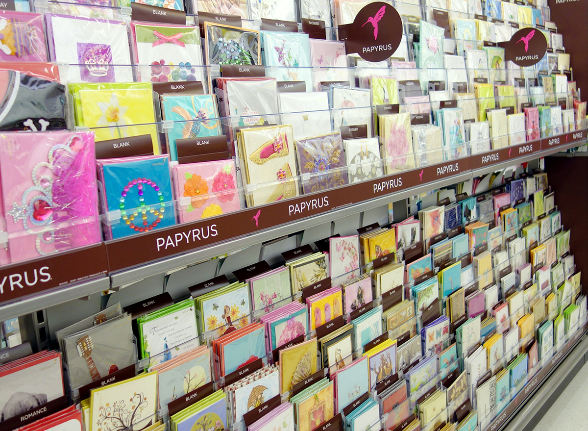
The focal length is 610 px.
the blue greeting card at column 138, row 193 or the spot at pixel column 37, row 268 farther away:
blue greeting card at column 138, row 193
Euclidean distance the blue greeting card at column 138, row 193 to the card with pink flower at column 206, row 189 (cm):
14.5
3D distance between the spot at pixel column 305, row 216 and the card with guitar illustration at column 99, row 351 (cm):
47.9
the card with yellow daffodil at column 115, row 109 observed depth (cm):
111.3
